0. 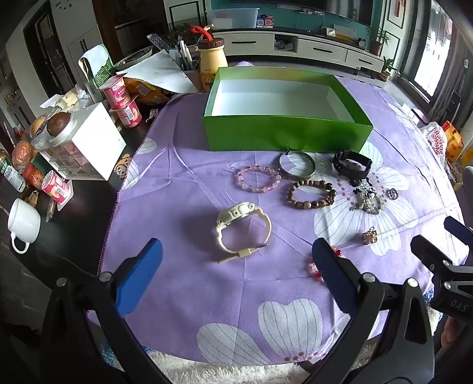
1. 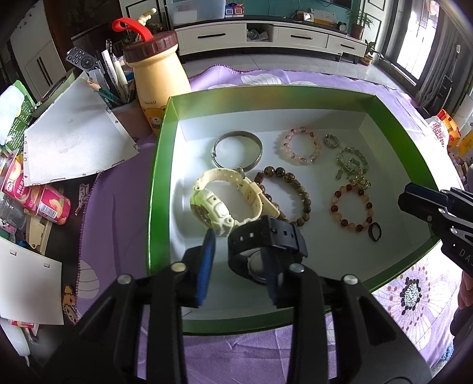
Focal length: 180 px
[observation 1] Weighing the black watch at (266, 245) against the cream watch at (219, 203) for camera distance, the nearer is the black watch.
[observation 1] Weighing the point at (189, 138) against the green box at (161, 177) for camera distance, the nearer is the green box at (161, 177).
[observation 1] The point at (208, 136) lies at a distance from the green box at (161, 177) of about one hundred twelve millimetres.
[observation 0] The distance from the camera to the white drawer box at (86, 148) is two hundred twenty millimetres.
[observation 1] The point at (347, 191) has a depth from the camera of one hundred eighty-four millimetres.
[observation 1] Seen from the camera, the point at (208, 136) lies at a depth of two hundred twenty-three millimetres.
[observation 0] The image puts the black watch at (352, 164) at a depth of two hundred seventy-three millimetres.
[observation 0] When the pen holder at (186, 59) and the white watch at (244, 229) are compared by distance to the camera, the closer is the white watch.
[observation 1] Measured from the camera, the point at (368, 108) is one hundred ninety-four millimetres away.
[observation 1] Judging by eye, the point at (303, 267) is seventy-six millimetres from the camera.
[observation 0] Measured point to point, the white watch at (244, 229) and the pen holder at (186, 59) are four hundred forty-one millimetres apart.
